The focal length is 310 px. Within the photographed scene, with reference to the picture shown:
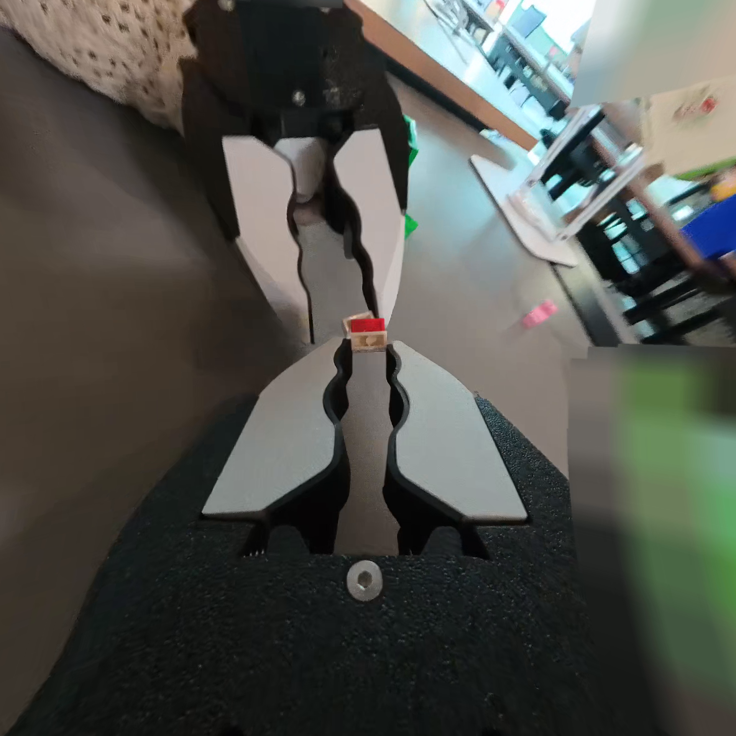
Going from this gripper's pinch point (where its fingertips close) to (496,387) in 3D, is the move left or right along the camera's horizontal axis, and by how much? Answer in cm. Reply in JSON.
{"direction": "right", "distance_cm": 11.0}

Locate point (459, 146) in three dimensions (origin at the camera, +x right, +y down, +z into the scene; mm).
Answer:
(157, -380, 529)

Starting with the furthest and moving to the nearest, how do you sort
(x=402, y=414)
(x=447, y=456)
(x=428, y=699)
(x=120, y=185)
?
(x=120, y=185) > (x=402, y=414) > (x=447, y=456) > (x=428, y=699)

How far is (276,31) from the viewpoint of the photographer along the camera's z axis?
0.13m

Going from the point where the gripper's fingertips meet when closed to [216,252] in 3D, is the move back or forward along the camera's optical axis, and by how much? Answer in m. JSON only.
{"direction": "forward", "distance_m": 0.046}

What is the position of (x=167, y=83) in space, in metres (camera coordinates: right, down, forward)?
(-0.118, -0.167, 0.182)

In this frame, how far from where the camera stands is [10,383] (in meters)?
0.12

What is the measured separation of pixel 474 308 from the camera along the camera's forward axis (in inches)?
12.04

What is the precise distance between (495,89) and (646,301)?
153.2 centimetres

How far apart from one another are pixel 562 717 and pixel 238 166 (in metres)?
0.18

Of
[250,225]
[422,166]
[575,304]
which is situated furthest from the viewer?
[575,304]

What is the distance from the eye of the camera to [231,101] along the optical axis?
0.420 ft

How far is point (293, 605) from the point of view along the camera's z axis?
0.05 m

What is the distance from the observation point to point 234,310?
17.7 centimetres

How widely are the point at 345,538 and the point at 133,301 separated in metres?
0.15

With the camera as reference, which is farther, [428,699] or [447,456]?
[447,456]

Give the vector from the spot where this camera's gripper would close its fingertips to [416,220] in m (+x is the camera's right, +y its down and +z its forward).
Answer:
(0.053, -0.149, 0.191)

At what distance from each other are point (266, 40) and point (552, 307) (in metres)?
0.33

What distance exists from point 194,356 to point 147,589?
122mm

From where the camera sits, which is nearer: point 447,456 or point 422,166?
point 447,456

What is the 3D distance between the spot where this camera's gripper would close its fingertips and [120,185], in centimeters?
17.6

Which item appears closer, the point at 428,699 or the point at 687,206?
the point at 428,699

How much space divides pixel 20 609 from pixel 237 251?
5.58 inches

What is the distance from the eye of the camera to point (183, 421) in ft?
0.46

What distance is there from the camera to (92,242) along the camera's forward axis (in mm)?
156

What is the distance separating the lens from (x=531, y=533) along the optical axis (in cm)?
6.0

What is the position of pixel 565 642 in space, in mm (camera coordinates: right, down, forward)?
(28, 38, 43)
